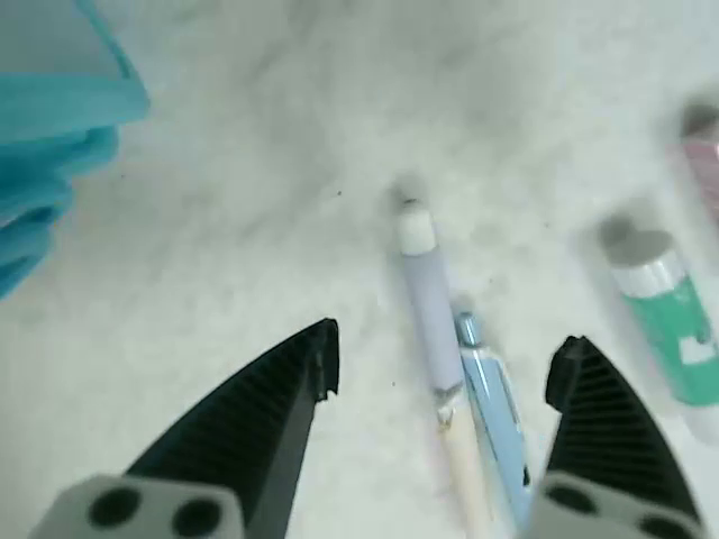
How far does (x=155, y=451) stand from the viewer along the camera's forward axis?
87 millimetres

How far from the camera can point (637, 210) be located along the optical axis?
0.172m

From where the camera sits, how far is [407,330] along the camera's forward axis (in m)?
0.181

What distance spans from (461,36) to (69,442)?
19.4cm

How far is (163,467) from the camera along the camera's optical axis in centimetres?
8.3

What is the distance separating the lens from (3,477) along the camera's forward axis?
18.8 centimetres

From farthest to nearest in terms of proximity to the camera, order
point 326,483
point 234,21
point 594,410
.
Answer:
point 326,483
point 234,21
point 594,410

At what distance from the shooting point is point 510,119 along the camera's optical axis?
15.9 centimetres

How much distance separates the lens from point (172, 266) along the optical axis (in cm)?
16.7

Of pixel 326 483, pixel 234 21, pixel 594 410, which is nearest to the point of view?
pixel 594 410

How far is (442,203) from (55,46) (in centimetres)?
12.2

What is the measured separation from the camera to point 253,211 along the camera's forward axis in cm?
16.3

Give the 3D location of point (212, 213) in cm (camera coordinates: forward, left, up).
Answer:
(16.2, 5.0, 1.8)

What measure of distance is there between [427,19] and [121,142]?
3.86 inches

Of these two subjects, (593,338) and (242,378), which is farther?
(593,338)

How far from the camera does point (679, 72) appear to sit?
159 millimetres

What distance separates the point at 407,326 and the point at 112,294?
10.0 centimetres

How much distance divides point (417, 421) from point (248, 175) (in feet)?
0.359

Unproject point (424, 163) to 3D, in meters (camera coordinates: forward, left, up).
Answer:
(0.162, -0.017, 0.034)

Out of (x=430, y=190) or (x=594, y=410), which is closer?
(x=594, y=410)

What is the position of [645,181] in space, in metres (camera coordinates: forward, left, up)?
(0.169, -0.091, 0.029)

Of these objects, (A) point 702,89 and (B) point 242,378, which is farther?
(A) point 702,89

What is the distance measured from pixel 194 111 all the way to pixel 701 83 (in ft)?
0.517
